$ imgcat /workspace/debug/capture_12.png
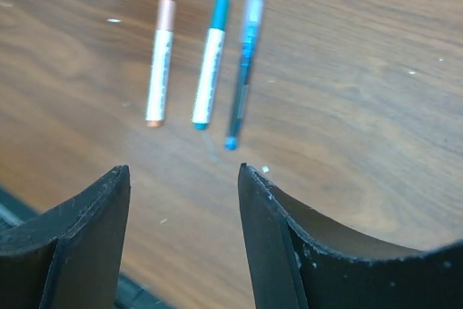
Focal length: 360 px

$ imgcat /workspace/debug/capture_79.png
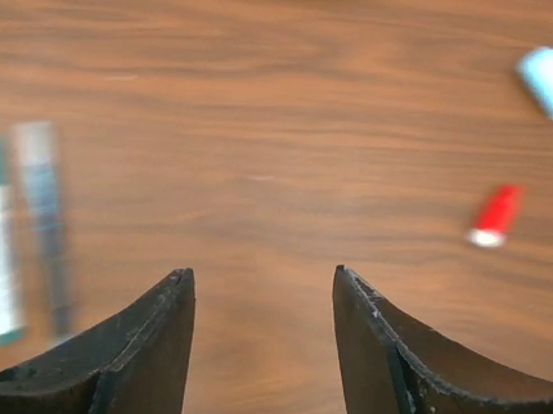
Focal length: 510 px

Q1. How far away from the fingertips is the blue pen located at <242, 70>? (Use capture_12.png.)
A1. 189 mm

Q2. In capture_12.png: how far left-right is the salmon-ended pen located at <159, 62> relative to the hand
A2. left: 24 mm

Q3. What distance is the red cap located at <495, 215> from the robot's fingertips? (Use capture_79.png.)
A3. 211 mm

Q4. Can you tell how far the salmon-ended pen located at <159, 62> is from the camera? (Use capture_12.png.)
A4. 341 mm

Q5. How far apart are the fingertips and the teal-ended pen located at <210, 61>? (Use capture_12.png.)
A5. 193 mm

